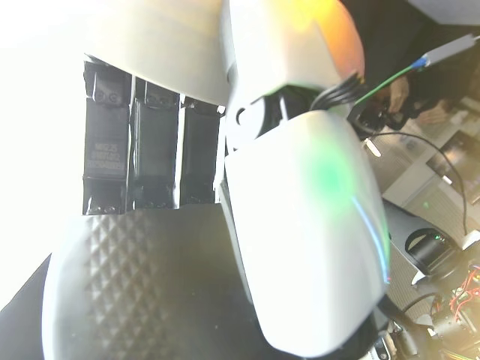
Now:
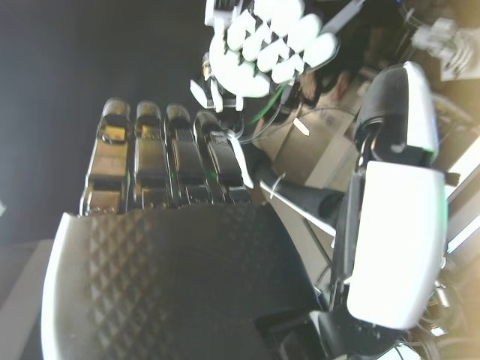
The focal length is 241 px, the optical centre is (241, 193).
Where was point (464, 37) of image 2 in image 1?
out of view
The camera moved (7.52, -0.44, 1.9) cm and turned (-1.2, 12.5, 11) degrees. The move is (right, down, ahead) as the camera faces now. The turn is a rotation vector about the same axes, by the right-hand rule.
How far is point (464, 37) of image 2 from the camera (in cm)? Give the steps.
Match in image 1: out of view, so can't triangulate
Estimated depth ≈ 69.3 cm
